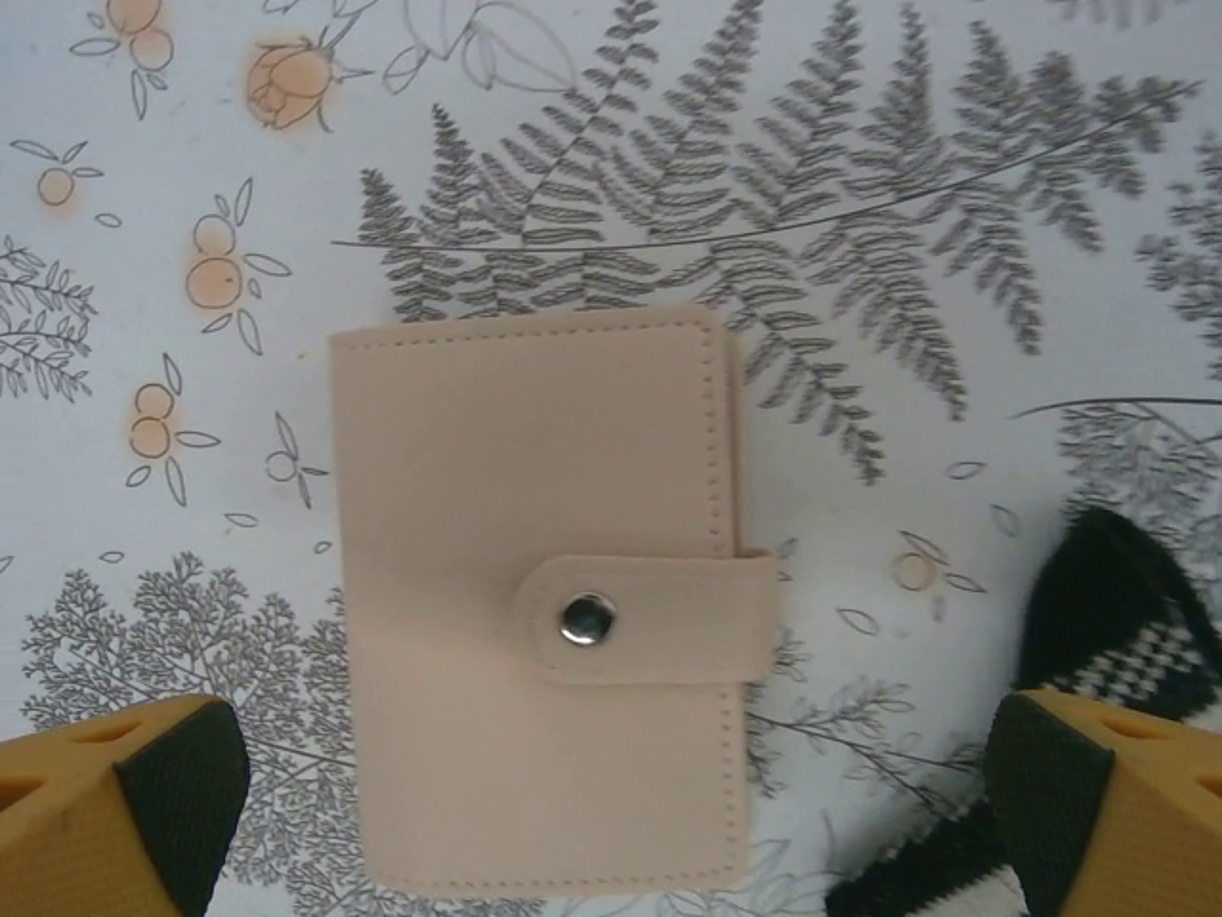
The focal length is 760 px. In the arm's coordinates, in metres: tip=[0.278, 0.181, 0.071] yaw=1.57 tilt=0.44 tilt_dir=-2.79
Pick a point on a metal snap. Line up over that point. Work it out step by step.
Metal snap: at (587, 616)
Where the gripper would land: (648, 650)
Error right in the image ≈ -0.010 m
Error up in the image ≈ 0.006 m
Image right, in the arm's axes = (cos(yaw), sin(yaw)) = (cos(1.57), sin(1.57)) = (0.001, 1.000)
Image up, in the arm's axes = (-sin(yaw), cos(yaw)) = (-1.000, 0.001)
Move = error right × image right + error up × image up = -0.010 × (0.001, 1.000) + 0.006 × (-1.000, 0.001) = (-0.006, -0.010) m
Goal = tip + move = (0.278, 0.181) + (-0.006, -0.010) = (0.272, 0.171) m
Length of the move = √((-0.006)² + (-0.010)²) = 0.012 m
Already lined up (within 0.02 m)? 0.012 < 0.02, so yes
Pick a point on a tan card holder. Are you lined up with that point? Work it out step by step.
Tan card holder: at (478, 495)
Where the gripper would land: (648, 650)
Error right in the image ≈ -0.030 m
Error up in the image ≈ 0.026 m
Image right, in the arm's axes = (cos(yaw), sin(yaw)) = (cos(1.57), sin(1.57)) = (0.001, 1.000)
Image up, in the arm's axes = (-sin(yaw), cos(yaw)) = (-1.000, 0.001)
Move = error right × image right + error up × image up = -0.030 × (0.001, 1.000) + 0.026 × (-1.000, 0.001) = (-0.026, -0.030) m
Goal = tip + move = (0.278, 0.181) + (-0.026, -0.030) = (0.252, 0.151) m
Length of the move = √((-0.026)² + (-0.030)²) = 0.040 m
Lined up (within 0.02 m)? 0.040 ≥ 0.02, so no
